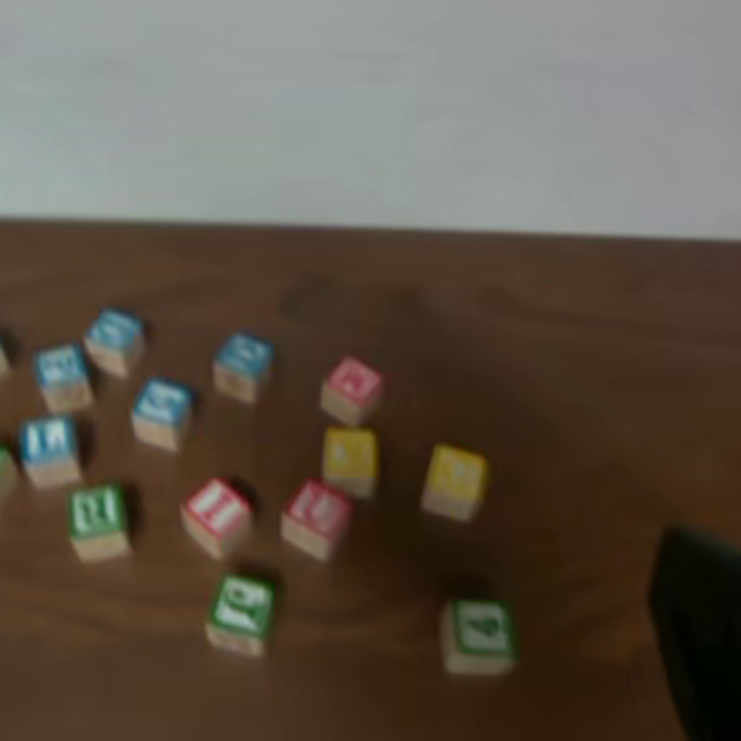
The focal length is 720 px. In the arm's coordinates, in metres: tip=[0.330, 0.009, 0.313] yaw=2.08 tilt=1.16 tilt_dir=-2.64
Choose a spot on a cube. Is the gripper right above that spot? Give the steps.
Cube: pixel (242, 607)
Spot straight below the gripper: below the image
Offset right in the image ≈ -0.010 m
Offset up in the image ≈ 0.112 m
Image right, in the arm's axes = (cos(yaw), sin(yaw)) = (cos(2.08), sin(2.08)) = (-0.487, 0.873)
Image up, in the arm's axes = (-sin(yaw), cos(yaw)) = (-0.873, -0.487)
Move = offset right * image right + offset up * image up = -0.010 * (-0.487, 0.873) + 0.112 * (-0.873, -0.487) = (-0.093, -0.063) m
New position = tip + move = (0.330, 0.009) + (-0.093, -0.063) = (0.237, -0.054) m
Length of the move = sqrt((-0.093)^2 + (-0.063)^2) = 0.112 m
Lined up (within 0.02 m)? 0.112 >= 0.02, so no
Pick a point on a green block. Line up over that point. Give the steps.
Green block: pixel (95, 506)
Spot straight below the gripper: below the image
Offset right in the image ≈ -0.097 m
Offset up in the image ≈ 0.170 m
Image right, in the arm's axes = (cos(yaw), sin(yaw)) = (cos(2.08), sin(2.08)) = (-0.487, 0.873)
Image up, in the arm's axes = (-sin(yaw), cos(yaw)) = (-0.873, -0.487)
Move = offset right * image right + offset up * image up = -0.097 * (-0.487, 0.873) + 0.170 * (-0.873, -0.487) = (-0.101, -0.167) m
New position = tip + move = (0.330, 0.009) + (-0.101, -0.167) = (0.229, -0.158) m
Length of the move = sqrt((-0.101)^2 + (-0.167)^2) = 0.195 m
Lined up before the move (within 0.02 m)? 0.195 >= 0.02, so no
